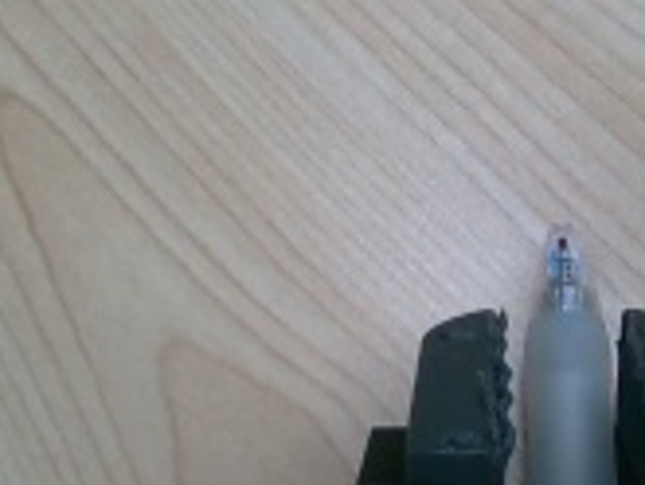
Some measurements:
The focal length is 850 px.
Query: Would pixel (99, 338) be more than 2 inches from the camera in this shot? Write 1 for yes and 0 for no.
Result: 1
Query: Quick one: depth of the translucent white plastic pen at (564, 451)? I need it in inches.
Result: 3.4
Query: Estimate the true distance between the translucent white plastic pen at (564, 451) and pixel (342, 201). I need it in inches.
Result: 2.3
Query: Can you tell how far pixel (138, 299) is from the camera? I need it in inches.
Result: 5.1
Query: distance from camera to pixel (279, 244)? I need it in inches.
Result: 5.1
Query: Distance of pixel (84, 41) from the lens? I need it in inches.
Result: 6.3
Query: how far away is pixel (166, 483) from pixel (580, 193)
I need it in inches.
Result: 2.8
